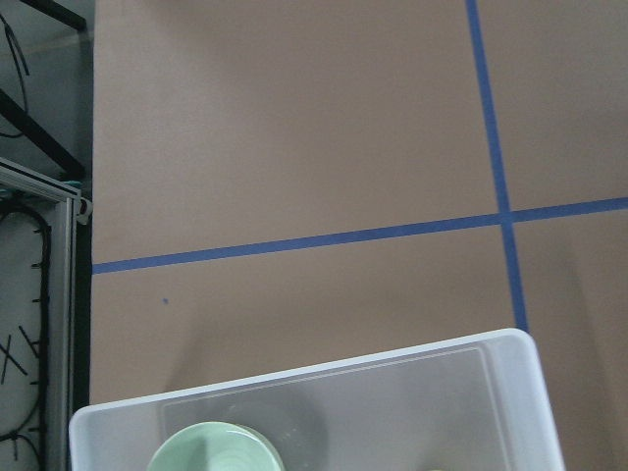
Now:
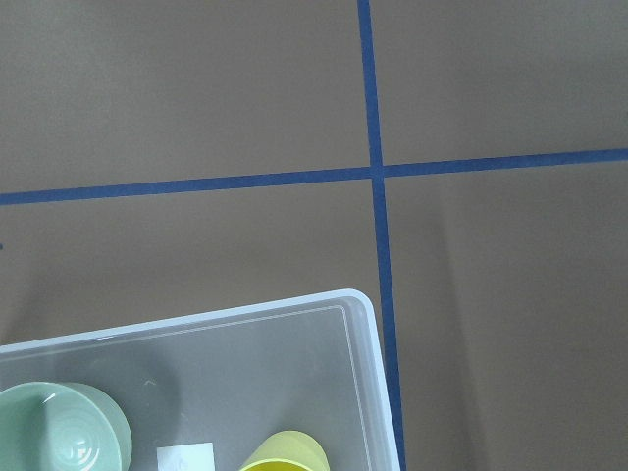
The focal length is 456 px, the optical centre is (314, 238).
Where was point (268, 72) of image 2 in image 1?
[394, 135]
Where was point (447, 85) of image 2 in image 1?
[567, 134]
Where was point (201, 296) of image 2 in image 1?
[343, 340]
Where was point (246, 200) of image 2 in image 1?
[381, 250]
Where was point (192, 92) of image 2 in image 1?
[327, 158]
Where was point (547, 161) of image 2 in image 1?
out of view
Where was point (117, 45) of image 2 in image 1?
[260, 123]
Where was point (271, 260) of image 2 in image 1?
[407, 305]
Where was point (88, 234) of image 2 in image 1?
[241, 286]
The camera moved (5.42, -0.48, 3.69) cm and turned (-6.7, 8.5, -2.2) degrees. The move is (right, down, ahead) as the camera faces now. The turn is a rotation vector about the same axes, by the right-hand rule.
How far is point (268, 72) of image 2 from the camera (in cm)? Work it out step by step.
In image 1: (394, 135)
Lens distortion: small
Without the rotation = (394, 135) rotated by (6.7, -8.5, 2.2) degrees = (332, 81)
Disparity in x = 332 − 268 = 64 px
Pixels from centre = 332 − 314 = 18 px
Depth = (focal length × move right − pixels from centre × move ahead) / disparity = (456 × 5.42 − 18 × 3.69) / 64 = (2471.52 − 66.42) / 64 = 2405.1 / 64 = 37.6 cm
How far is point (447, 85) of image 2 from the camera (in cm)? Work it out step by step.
In image 1: (567, 134)
Lens distortion: small
Without the rotation = (567, 134) rotated by (6.7, -8.5, 2.2) degrees = (496, 94)
Disparity in x = 496 − 447 = 49 px
Pixels from centre = 496 − 314 = 182 px
Depth = (focal length × move right − pixels from centre × move ahead) / disparity = (456 × 5.42 − 182 × 3.69) / 49 = (2471.52 − 671.58) / 49 = 1799.94 / 49 = 36.7 cm
